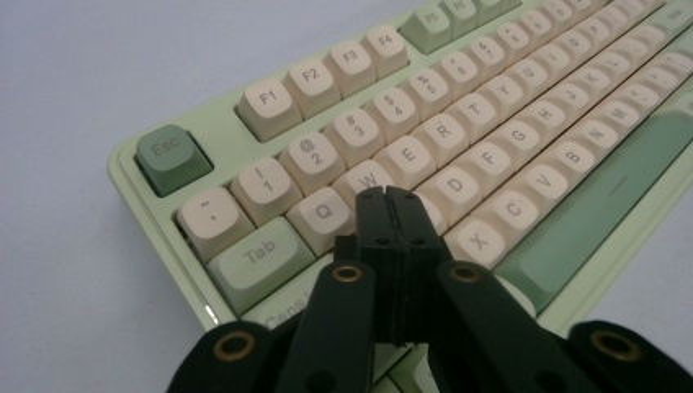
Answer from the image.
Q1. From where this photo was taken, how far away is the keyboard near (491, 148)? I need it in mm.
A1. about 132 mm

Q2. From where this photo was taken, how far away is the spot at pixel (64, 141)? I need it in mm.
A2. about 156 mm

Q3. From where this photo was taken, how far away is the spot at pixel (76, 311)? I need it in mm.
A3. about 121 mm

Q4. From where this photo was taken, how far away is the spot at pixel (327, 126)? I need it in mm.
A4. about 129 mm

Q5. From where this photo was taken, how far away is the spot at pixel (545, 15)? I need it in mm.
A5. about 173 mm

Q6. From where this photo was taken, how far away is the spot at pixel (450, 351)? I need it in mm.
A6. about 65 mm

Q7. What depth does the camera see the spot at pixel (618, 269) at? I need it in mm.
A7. about 122 mm

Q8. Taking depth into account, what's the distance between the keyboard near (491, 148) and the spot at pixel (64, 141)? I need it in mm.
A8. about 181 mm

